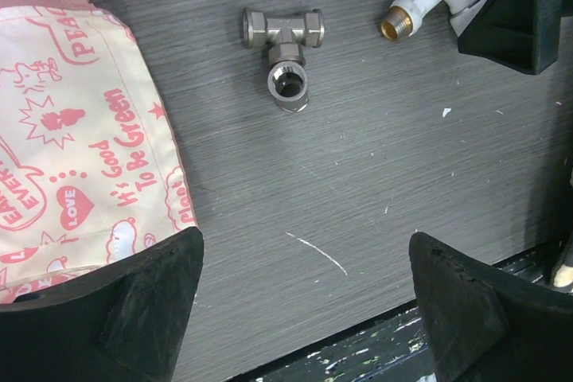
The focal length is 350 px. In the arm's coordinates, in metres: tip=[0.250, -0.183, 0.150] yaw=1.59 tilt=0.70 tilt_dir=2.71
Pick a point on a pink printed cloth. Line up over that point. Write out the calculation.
Pink printed cloth: pixel (82, 195)
Going straight down, the gripper lands at: (248, 174)
Offset right in the image ~ -0.114 m
Offset up in the image ~ -0.004 m
Image right, in the arm's axes = (cos(yaw), sin(yaw)) = (cos(1.59), sin(1.59)) = (-0.019, 1.000)
Image up, in the arm's axes = (-sin(yaw), cos(yaw)) = (-1.000, -0.019)
Move = offset right * image right + offset up * image up = -0.114 * (-0.019, 1.000) + (-0.004) * (-1.000, -0.019) = (0.006, -0.114) m
Goal = tip + move = (0.250, -0.183) + (0.006, -0.114) = (0.256, -0.297) m
Distance to move = sqrt(0.006**2 + (-0.114)**2) = 0.114 m
Lined up before moving (within 0.02 m)? 0.114 >= 0.02, so no
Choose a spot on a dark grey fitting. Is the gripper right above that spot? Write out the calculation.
Dark grey fitting: pixel (279, 33)
Going straight down, the gripper lands at: (248, 174)
Offset right in the image ~ 0.020 m
Offset up in the image ~ 0.101 m
Image right, in the arm's axes = (cos(yaw), sin(yaw)) = (cos(1.59), sin(1.59)) = (-0.019, 1.000)
Image up, in the arm's axes = (-sin(yaw), cos(yaw)) = (-1.000, -0.019)
Move = offset right * image right + offset up * image up = 0.020 * (-0.019, 1.000) + 0.101 * (-1.000, -0.019) = (-0.101, 0.018) m
Goal = tip + move = (0.250, -0.183) + (-0.101, 0.018) = (0.149, -0.165) m
Distance to move = sqrt((-0.101)**2 + 0.018**2) = 0.103 m
Lined up (within 0.02 m)? 0.103 >= 0.02, so no
